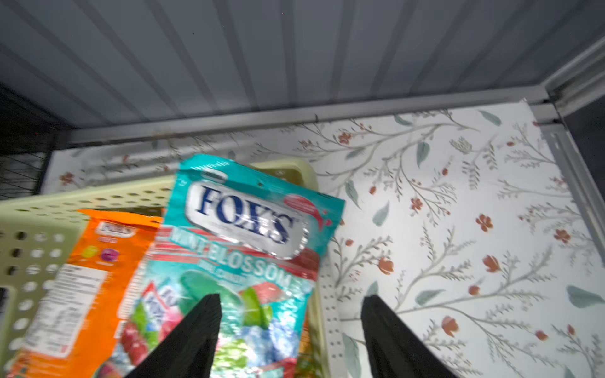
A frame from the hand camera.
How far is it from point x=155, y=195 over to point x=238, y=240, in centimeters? Just about 10 centimeters.
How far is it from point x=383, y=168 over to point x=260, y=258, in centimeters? Just about 19 centimeters.
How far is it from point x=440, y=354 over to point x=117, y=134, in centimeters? Just about 47 centimeters.
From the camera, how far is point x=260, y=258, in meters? Roughly 0.14 meters from the viewpoint.
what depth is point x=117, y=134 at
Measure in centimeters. About 31 centimeters.
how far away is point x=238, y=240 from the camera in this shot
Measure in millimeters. I'd say 146 millimeters.
